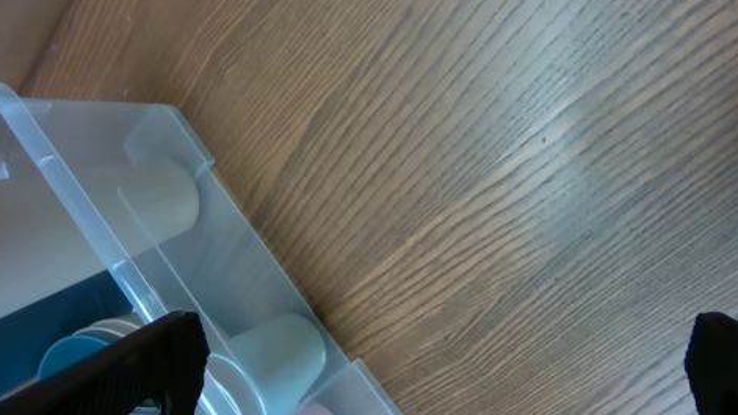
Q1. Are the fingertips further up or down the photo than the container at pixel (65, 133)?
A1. Down.

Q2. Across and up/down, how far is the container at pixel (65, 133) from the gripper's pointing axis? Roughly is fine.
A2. 24 cm left, then 5 cm down.

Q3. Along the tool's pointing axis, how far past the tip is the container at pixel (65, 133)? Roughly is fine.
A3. Approximately 23 cm.

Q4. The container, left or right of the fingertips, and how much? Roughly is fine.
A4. 24 cm left.

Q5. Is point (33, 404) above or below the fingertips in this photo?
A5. Below.

